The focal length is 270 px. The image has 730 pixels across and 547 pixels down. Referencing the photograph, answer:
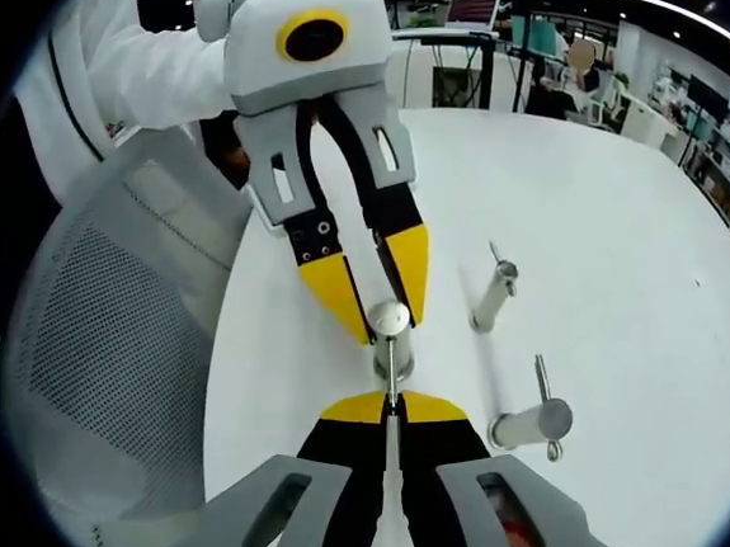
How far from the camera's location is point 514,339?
0.168 meters

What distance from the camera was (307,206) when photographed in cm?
11.5

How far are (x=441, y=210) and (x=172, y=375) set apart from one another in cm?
29.5

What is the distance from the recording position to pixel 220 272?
0.861 feet

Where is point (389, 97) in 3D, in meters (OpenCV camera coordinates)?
(0.012, -0.093, 0.120)

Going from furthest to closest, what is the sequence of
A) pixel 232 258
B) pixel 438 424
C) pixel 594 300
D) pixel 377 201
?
pixel 232 258, pixel 594 300, pixel 377 201, pixel 438 424

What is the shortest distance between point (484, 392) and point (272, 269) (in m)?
0.197

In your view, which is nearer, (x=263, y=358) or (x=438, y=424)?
(x=438, y=424)

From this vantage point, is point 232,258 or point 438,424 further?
point 232,258

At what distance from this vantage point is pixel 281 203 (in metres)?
0.114

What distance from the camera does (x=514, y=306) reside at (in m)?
0.184

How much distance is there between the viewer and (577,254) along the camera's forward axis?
0.206 m

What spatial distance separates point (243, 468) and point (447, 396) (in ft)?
0.473

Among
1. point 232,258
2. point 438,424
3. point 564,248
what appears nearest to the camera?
point 438,424

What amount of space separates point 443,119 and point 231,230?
390 mm

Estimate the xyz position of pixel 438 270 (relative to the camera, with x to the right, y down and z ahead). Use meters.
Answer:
(0.059, -0.002, 0.213)

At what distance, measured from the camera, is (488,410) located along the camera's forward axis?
0.142 m

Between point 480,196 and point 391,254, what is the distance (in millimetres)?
200

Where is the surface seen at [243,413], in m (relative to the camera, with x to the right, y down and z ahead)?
(-0.086, 0.096, 0.157)

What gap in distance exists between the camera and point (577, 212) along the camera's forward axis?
24.2 cm

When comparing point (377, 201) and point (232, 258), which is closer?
point (377, 201)

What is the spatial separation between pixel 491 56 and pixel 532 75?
1.471 metres

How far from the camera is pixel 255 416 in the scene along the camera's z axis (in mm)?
155
